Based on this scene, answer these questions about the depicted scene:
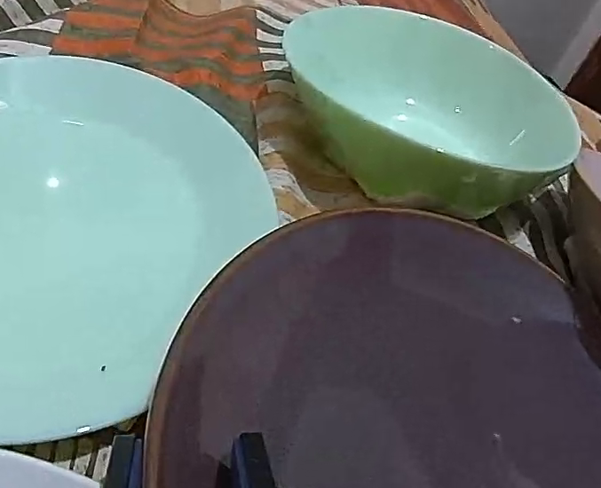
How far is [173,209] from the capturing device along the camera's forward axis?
19.7 cm

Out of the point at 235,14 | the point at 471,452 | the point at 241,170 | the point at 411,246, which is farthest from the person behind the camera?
the point at 235,14

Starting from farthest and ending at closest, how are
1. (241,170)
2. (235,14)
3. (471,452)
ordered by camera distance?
(235,14), (241,170), (471,452)

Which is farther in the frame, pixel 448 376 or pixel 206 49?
pixel 206 49

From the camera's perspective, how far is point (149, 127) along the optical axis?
22.0 cm

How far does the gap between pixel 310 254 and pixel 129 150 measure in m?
0.097

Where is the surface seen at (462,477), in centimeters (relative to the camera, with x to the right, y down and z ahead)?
(5.0, 6.5, 14.4)

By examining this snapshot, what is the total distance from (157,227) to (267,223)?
39mm

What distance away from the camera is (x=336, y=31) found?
0.264 m

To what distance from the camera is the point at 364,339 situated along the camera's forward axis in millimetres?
157

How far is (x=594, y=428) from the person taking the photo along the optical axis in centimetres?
17.0

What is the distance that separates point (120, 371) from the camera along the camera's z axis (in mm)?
143

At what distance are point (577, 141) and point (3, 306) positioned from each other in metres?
0.242

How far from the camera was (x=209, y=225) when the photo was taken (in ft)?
0.636

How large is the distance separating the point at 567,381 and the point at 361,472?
9.4 centimetres

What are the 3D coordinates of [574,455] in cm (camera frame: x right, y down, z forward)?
(9.8, 6.7, 16.1)

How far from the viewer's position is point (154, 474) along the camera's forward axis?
10.2 centimetres

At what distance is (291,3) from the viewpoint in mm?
370

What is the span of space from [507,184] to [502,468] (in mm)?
102

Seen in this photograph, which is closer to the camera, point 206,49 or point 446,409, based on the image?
point 446,409

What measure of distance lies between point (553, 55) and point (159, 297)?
2.468 m

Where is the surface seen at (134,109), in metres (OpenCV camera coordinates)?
(-0.069, -0.059, 0.222)

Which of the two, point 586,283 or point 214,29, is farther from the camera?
point 214,29
